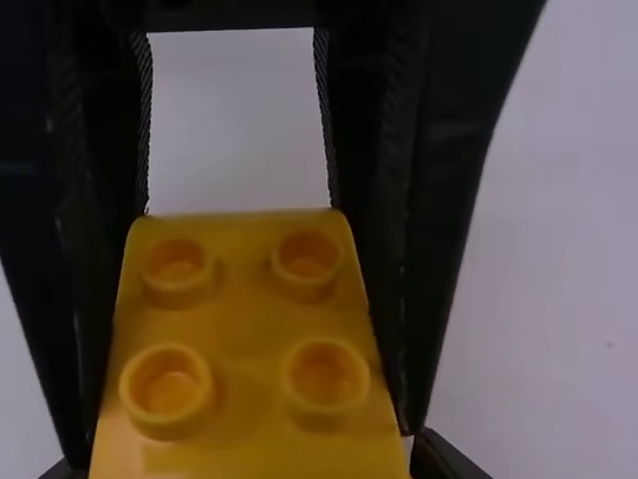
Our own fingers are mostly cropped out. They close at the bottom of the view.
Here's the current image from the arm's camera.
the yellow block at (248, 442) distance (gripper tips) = 0.047 m.
